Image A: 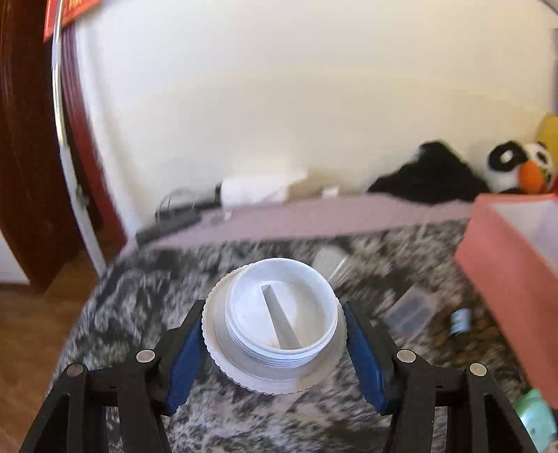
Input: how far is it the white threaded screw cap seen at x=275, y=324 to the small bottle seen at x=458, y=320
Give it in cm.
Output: 29.0 centimeters.
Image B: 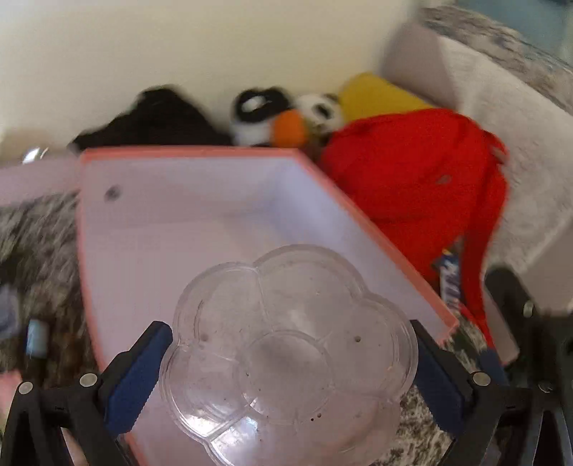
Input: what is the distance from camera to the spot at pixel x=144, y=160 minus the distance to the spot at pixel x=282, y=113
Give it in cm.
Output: -25.4 centimeters.
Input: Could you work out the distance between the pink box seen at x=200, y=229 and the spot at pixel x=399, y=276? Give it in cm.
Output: 28.2 centimeters.
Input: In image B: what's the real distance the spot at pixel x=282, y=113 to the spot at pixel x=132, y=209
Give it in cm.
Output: 37.8 centimeters.
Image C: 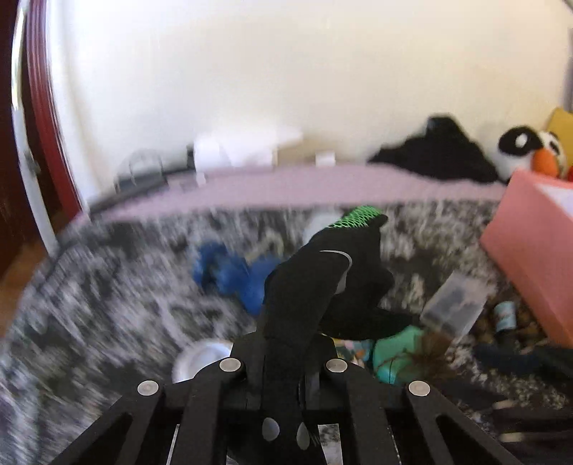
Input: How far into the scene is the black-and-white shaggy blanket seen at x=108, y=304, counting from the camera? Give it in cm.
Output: 21.5 centimeters.
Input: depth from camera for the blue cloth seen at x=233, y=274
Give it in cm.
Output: 21.4 centimeters.
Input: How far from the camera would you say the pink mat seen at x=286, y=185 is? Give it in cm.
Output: 42.4 centimeters.
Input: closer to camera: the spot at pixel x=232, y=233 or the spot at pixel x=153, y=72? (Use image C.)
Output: The spot at pixel x=232, y=233.
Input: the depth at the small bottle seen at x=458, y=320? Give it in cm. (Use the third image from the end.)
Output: 23.6 centimeters.
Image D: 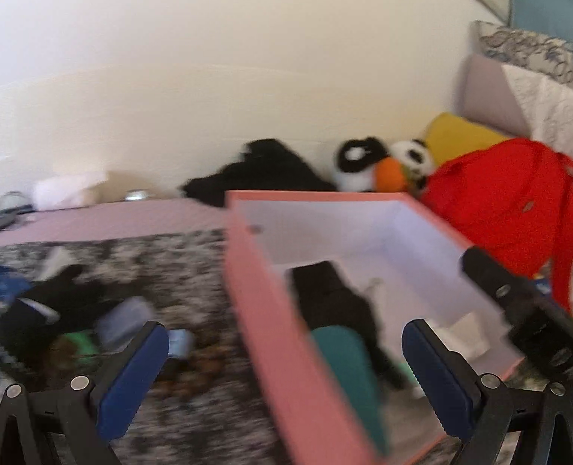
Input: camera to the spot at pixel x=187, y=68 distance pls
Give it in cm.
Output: 47.9 centimeters.
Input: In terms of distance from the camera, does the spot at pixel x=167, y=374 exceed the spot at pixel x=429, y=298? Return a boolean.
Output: False
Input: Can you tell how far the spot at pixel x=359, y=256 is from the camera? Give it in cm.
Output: 47.2 centimeters.
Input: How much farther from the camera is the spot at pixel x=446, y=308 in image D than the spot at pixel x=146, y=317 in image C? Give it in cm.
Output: 14.2 centimeters.
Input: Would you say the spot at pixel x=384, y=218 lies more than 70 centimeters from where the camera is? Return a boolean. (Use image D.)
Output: False
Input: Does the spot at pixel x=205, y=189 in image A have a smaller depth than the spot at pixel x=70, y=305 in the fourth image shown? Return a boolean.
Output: False
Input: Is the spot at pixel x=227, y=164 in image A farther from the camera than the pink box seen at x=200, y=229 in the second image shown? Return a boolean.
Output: True
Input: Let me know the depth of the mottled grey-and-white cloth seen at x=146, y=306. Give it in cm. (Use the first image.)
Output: 33.6 centimeters.
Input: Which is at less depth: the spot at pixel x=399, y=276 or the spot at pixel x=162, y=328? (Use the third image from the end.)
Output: The spot at pixel x=162, y=328.
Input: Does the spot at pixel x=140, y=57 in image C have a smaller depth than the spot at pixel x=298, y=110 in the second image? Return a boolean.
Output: True
